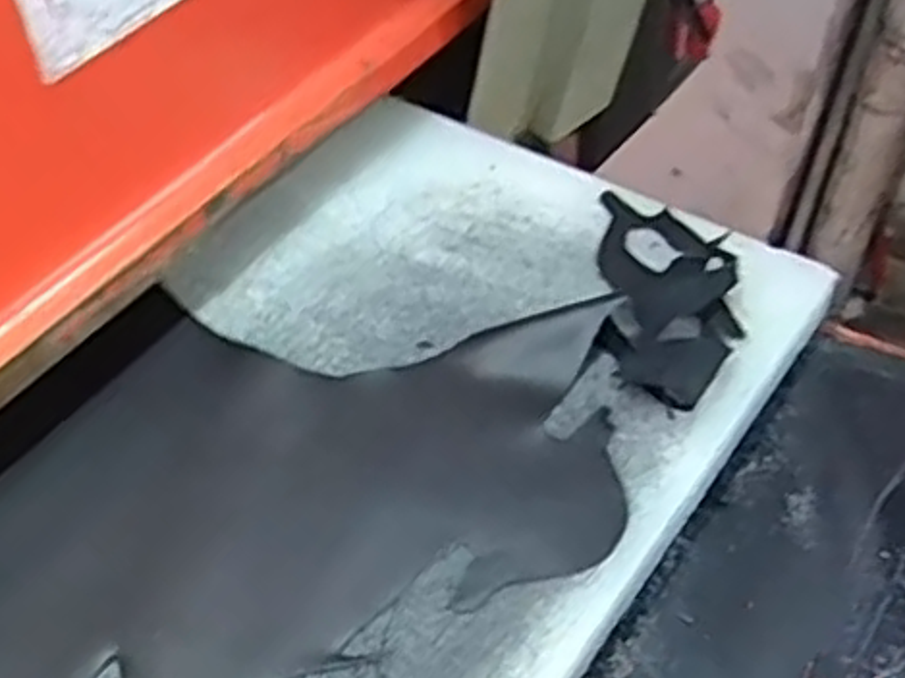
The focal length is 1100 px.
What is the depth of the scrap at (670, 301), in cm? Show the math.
Opposite edges: (669, 211), (669, 410)
Actual span ≈ 12.6 cm
Span in pixels = 410 − 211 = 199 px
Depth = focal length × actual span / span in pixels = 1100 × 12.6 / 199 = 69.6 cm
